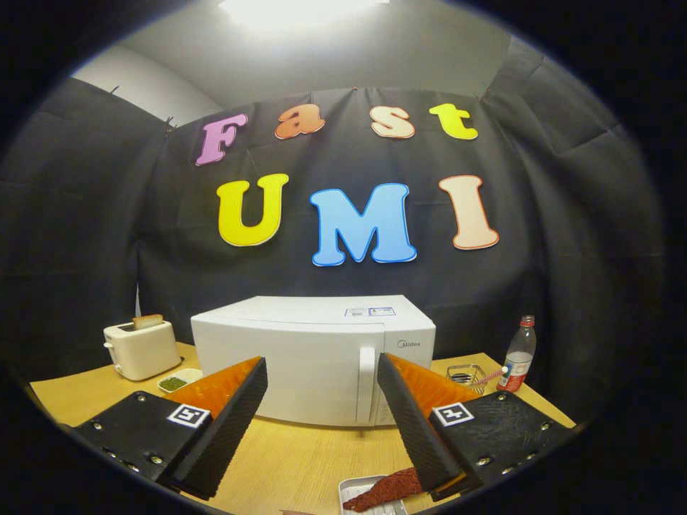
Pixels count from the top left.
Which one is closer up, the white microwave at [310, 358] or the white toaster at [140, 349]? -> white microwave
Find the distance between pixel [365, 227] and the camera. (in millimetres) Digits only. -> 749
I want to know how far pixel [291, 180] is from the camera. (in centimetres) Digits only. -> 82.0
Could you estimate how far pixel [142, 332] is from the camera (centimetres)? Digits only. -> 40.2
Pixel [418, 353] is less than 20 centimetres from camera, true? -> no
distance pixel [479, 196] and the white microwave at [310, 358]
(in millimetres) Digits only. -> 757
